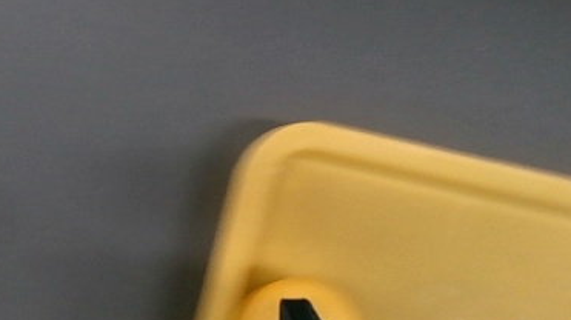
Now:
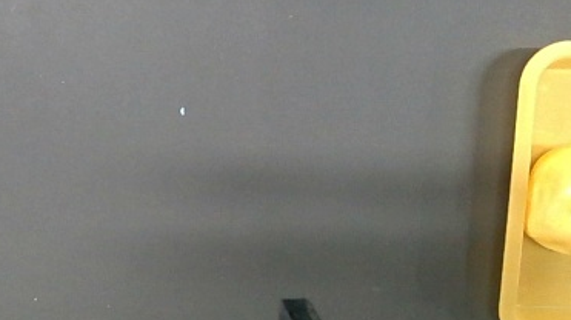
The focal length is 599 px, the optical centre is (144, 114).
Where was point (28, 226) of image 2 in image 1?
out of view
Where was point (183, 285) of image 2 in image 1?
out of view
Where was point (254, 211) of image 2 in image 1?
out of view
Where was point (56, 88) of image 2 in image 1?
out of view
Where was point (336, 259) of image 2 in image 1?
out of view
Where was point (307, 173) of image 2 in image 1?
out of view
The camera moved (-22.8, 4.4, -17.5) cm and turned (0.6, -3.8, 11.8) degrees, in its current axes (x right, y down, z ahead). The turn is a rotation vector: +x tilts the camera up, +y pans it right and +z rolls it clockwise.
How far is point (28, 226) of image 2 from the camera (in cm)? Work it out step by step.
Same point in image 1: out of view, so can't triangulate
Depth: about 54.0 cm
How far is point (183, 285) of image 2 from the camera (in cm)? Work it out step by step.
Same point in image 1: out of view, so can't triangulate
Depth: about 54.2 cm
